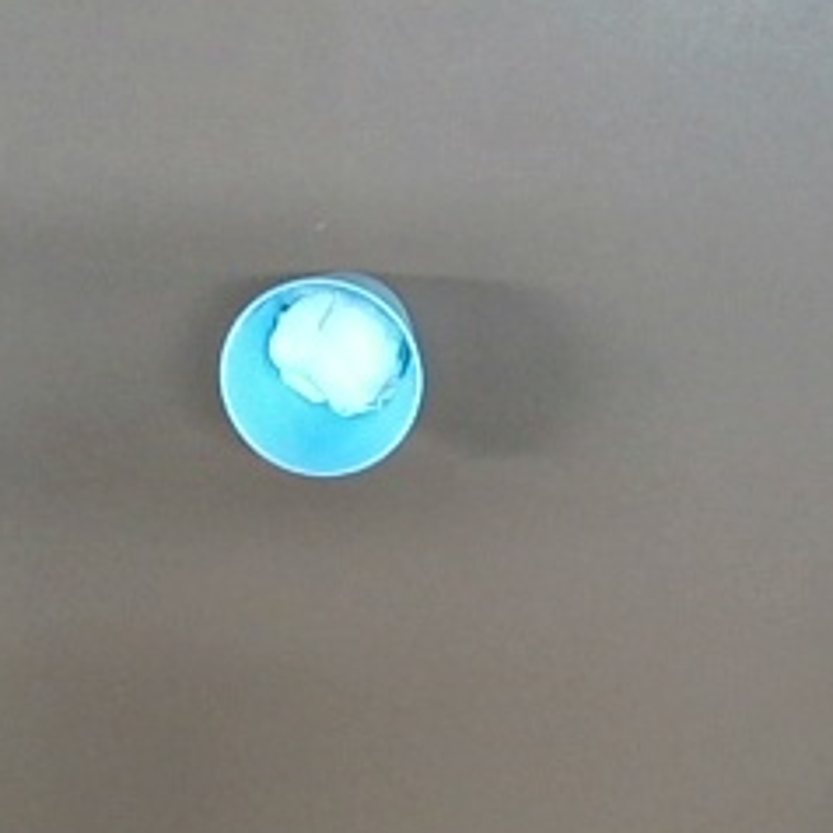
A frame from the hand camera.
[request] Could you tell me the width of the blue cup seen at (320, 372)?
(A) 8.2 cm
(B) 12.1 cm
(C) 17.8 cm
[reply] (A) 8.2 cm
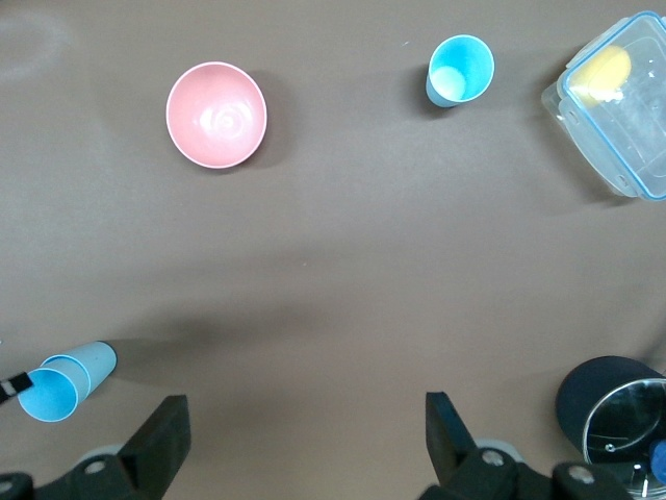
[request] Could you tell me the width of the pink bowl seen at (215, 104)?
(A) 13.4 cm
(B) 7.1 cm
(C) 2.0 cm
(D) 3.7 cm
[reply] (A) 13.4 cm
